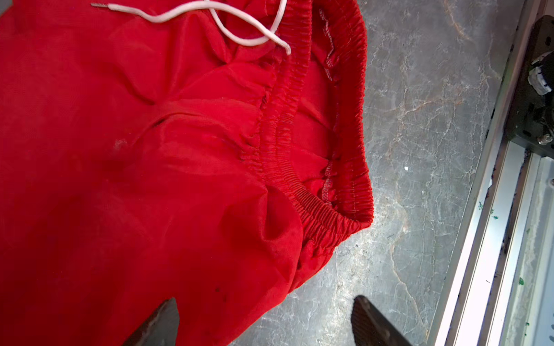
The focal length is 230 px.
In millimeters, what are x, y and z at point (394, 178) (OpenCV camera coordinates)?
(136, 7, 279)

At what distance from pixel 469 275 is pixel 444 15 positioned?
33.0 cm

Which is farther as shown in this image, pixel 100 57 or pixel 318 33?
pixel 318 33

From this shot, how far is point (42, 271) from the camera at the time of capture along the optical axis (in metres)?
0.175

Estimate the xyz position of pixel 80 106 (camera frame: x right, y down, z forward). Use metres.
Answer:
(-0.196, -0.062, 0.220)

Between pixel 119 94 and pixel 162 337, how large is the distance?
0.234 metres

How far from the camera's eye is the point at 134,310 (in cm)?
17.5

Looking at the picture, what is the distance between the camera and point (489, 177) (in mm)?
292

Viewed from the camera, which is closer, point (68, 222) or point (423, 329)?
point (68, 222)

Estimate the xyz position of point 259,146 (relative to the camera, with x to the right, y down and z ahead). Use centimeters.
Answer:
(-1.9, -2.5, 23.0)

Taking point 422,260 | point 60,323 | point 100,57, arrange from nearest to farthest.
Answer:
1. point 60,323
2. point 100,57
3. point 422,260

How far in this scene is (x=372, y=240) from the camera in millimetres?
257

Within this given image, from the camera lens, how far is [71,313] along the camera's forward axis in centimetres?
16.9

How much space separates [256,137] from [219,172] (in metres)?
0.052

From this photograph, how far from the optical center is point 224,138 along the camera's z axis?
22.0 cm

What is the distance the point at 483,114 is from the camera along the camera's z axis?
0.315 m

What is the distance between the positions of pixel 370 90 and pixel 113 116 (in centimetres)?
29.8

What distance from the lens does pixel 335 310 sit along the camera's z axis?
23.5cm

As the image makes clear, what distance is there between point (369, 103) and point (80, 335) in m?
0.359

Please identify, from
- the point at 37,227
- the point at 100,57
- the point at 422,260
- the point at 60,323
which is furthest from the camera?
the point at 422,260

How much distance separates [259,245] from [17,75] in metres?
0.267

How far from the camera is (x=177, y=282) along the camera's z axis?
7.33 inches

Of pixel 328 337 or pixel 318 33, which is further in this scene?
pixel 318 33
